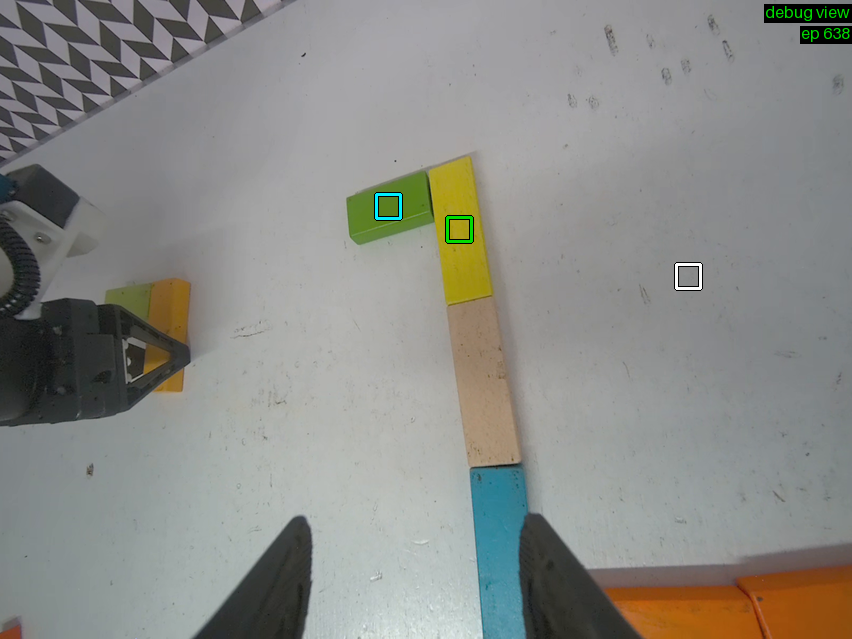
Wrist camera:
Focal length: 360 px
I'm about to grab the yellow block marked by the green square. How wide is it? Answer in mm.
28
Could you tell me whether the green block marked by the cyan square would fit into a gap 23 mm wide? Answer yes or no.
no
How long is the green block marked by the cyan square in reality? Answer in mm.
58
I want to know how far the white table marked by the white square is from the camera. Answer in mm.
187
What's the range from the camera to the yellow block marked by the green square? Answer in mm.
224
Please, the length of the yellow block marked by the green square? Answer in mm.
90
